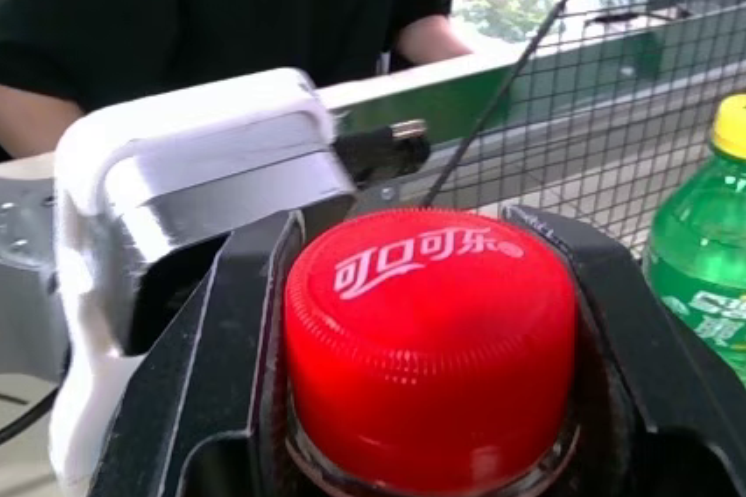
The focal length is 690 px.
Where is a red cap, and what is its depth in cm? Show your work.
Location: (428, 342)
Endpoints: (288, 355), (575, 355)
Span in the image = 575 - 288 = 287 px
Physical span ≈ 2.8 cm
Depth = focal length × physical span / span in the image = 690 × 2.8 / 287 = 6.7 cm
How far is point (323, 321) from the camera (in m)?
0.066
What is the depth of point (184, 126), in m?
0.120
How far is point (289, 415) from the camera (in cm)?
7.0
